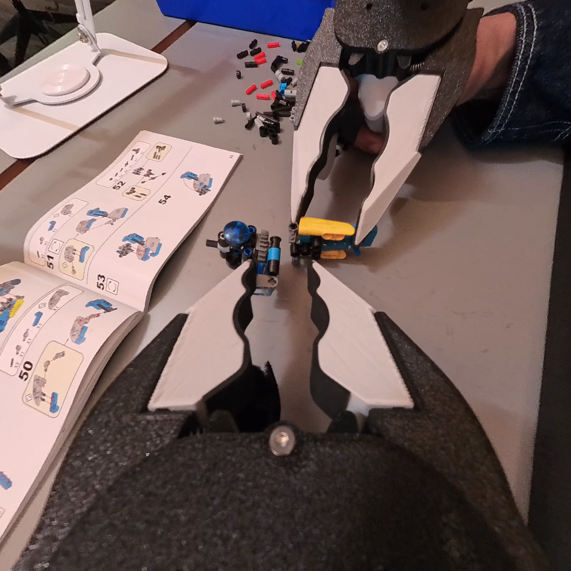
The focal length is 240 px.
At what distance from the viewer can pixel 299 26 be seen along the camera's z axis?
31.7cm

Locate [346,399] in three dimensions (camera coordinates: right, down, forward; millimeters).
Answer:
(17, 32, 67)

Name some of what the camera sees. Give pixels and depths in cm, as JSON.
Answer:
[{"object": "grey table", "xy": [448, 309], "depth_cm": 18.0}, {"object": "open instruction booklet", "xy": [102, 247], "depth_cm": 19.8}]

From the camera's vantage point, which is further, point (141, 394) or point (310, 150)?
point (310, 150)

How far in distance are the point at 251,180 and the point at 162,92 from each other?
195 millimetres

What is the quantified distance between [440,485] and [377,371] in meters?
0.029

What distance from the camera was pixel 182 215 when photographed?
21.8 cm

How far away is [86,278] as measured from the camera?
0.196 meters

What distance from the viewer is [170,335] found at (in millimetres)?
83

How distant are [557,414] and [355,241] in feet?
0.522

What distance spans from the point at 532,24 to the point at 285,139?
20.3cm

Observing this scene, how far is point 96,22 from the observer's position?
1.240ft

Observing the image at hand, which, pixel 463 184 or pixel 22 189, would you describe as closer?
pixel 463 184

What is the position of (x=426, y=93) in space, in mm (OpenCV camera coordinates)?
(81, -110, 137)

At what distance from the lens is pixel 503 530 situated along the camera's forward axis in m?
0.043

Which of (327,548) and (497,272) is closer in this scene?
(327,548)

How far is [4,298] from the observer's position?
17.7 cm

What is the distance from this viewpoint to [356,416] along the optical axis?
64 mm
